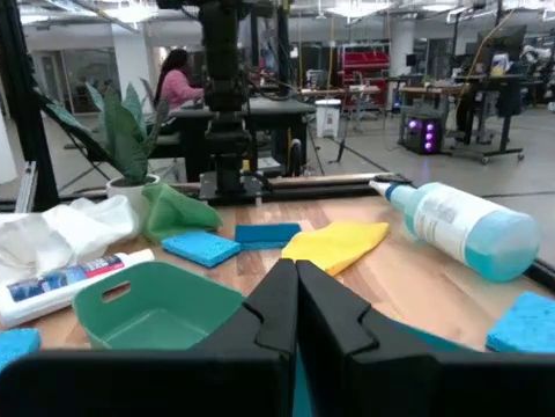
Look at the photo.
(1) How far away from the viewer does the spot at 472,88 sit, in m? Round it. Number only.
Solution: 4.6
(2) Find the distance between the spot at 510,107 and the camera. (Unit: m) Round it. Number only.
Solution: 4.4
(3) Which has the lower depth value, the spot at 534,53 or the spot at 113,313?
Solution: spot at 113,313
